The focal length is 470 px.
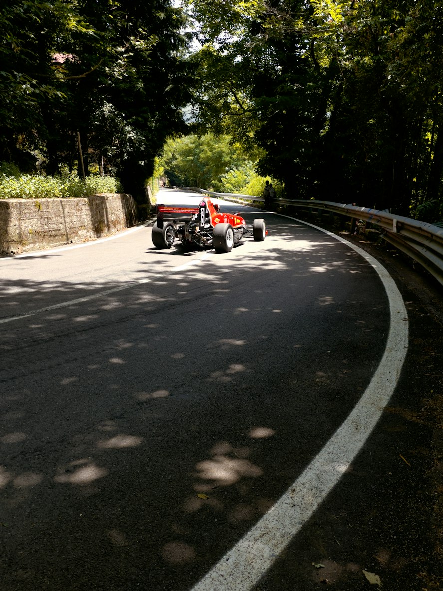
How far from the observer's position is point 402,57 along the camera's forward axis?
9627 millimetres

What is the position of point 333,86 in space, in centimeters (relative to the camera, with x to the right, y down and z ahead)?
(553, -1038, 2301)

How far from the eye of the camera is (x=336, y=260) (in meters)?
9.57

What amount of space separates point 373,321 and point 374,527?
3.38m

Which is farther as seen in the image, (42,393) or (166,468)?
(42,393)

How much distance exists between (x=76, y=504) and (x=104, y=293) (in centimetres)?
430

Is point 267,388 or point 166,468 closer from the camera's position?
point 166,468

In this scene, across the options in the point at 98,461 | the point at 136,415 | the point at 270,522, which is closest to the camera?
the point at 270,522

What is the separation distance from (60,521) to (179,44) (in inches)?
949

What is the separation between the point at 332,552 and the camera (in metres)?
2.08

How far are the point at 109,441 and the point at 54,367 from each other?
4.09 ft

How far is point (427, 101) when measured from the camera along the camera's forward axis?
10692 mm

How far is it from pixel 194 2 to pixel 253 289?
21132mm

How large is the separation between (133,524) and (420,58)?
29.8 feet

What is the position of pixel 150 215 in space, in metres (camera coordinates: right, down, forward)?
(-3.49, -3.93, 22.94)

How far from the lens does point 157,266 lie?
338 inches

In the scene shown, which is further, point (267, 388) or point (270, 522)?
point (267, 388)

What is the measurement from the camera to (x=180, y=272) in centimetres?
805

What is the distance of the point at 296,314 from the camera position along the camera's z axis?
5584mm

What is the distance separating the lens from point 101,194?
1442cm

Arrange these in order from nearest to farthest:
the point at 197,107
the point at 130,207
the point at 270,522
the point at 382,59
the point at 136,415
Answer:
the point at 270,522 → the point at 136,415 → the point at 382,59 → the point at 130,207 → the point at 197,107

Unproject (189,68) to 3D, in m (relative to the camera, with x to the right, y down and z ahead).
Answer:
(-1.54, -10.95, 22.35)

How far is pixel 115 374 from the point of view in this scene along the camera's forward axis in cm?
379
